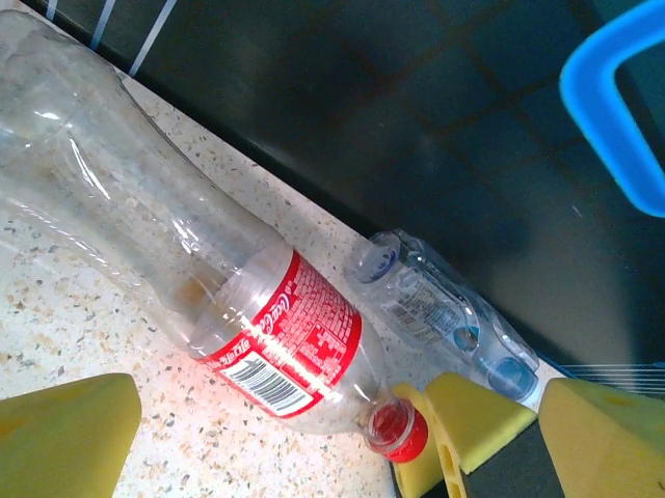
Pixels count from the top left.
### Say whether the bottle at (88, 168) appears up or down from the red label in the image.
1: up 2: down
1: up

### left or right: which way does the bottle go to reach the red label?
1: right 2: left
1: right

